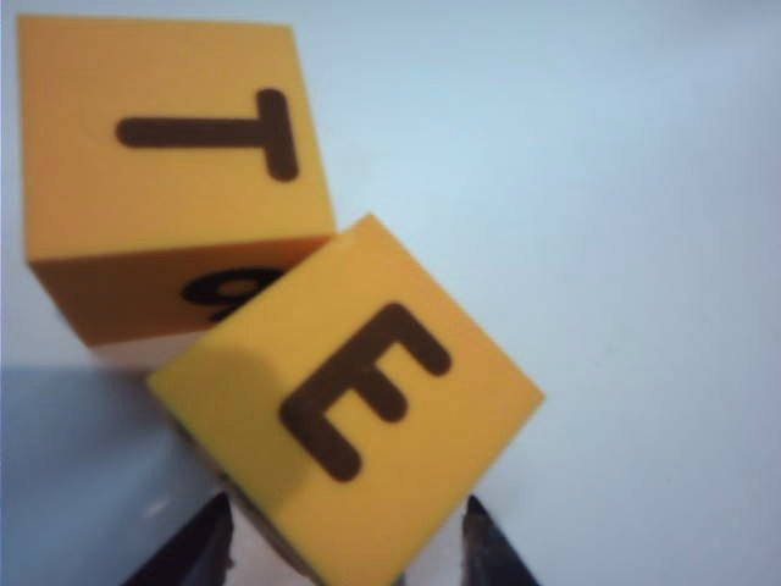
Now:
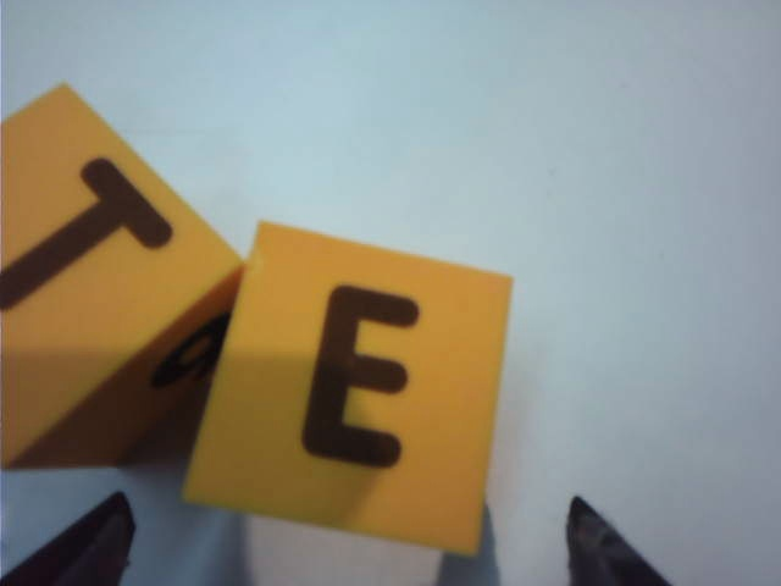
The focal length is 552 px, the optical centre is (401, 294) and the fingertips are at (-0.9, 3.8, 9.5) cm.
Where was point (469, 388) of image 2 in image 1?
[453, 462]
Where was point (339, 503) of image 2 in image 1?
[275, 484]
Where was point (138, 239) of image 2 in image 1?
[266, 165]
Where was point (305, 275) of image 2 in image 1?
[376, 276]
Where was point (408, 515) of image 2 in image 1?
[328, 539]
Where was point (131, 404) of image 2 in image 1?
[152, 295]
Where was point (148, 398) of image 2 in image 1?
[167, 302]
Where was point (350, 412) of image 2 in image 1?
[337, 409]
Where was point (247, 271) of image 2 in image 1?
[333, 241]
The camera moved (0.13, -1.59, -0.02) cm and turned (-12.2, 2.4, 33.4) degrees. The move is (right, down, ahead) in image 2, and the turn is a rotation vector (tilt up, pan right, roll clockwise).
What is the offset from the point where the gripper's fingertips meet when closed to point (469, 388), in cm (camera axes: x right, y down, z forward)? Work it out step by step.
Match in image 1: (453, 462)
Lens distortion: small
Without the rotation = (453, 462) rotated by (12.2, -2.4, -33.4) degrees = (478, 298)
Parallax in y = 298 - 388 = -90 px
Pixels from centre = 298 - 294 = 4 px
Depth = (focal length * move down - pixels from centre * move ahead) / parallax = (552 * (-1.59) - 4 * (-0.02)) / (-90) = (-877.68 - (-0.08)) / (-90) = -877.6 / (-90) = 9.8 cm
Right of the camera = (x - centre x) * depth / focal length = (469 - 401) * 9.8 / 552 = 1.2 cm
Down from the camera = (y - centre y) * depth / focal length = (388 - 294) * 9.8 / 552 = 1.7 cm
Offset = (right, down, depth) - fingertips = (1.2, 1.7, 9.8) - (-0.9, 3.8, 9.5) = (2.1, -2.1, 0.3) cm
Is that point where the fingertips would close? maybe
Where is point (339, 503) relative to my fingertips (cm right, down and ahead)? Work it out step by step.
Match in image 1: (275, 484)
Lens distortion: small
Without the rotation = (275, 484) rotated by (12.2, -2.4, -33.4) degrees = (347, 408)
Parallax in y = 408 - 503 = -95 px
Pixels from centre = 408 - 294 = 114 px
Depth = (focal length * move down - pixels from centre * move ahead) / parallax = (552 * (-1.59) - 114 * (-0.02)) / (-95) = (-877.68 - (-2.28)) / (-95) = -875.4 / (-95) = 9.2 cm
Right of the camera = (x - centre x) * depth / focal length = (339 - 401) * 9.2 / 552 = -1.0 cm
Down from the camera = (y - centre y) * depth / focal length = (503 - 294) * 9.2 / 552 = 3.5 cm
Offset = (right, down, depth) - fingertips = (-1.0, 3.5, 9.2) - (-0.9, 3.8, 9.5) = (-0.1, -0.3, -0.3) cm
Is that point where the fingertips would close? yes
